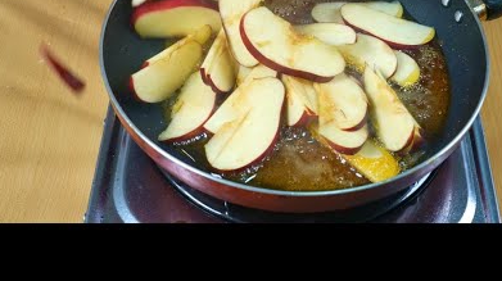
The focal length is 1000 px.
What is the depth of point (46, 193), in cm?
69.7
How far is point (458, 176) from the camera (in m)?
0.683
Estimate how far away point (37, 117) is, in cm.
73.7
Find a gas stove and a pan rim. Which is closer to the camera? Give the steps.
Gas stove: pixel (185, 204), depth ≈ 66.6 cm
Pan rim: pixel (303, 194), depth ≈ 59.9 cm
Depths: 59.9 < 66.6
Closer: pan rim
